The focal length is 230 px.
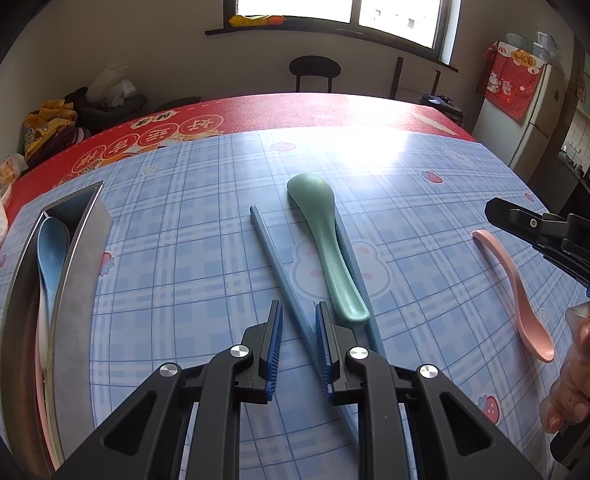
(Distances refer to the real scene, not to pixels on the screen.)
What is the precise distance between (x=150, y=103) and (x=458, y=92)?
1926 mm

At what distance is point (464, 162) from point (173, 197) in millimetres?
405

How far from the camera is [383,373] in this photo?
0.064 meters

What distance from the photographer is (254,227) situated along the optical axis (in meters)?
0.171

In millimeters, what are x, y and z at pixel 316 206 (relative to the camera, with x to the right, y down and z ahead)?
(15, -24, 168)

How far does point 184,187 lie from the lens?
201mm

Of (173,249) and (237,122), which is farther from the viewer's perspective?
(237,122)

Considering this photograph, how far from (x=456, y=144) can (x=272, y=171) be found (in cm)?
36.6

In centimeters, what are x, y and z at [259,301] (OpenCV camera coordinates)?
(-2.1, 3.6, 13.3)

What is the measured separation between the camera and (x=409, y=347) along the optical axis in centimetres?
11.5

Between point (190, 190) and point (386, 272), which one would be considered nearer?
point (386, 272)

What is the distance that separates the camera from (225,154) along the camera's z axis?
0.241 m

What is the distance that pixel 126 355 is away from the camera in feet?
0.330

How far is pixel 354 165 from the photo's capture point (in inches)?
9.29

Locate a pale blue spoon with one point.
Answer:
(51, 239)

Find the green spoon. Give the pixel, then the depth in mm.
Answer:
(324, 246), 154 mm

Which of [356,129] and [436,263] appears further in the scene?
[356,129]

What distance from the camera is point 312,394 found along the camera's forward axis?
99 mm

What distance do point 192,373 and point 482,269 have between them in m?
0.220
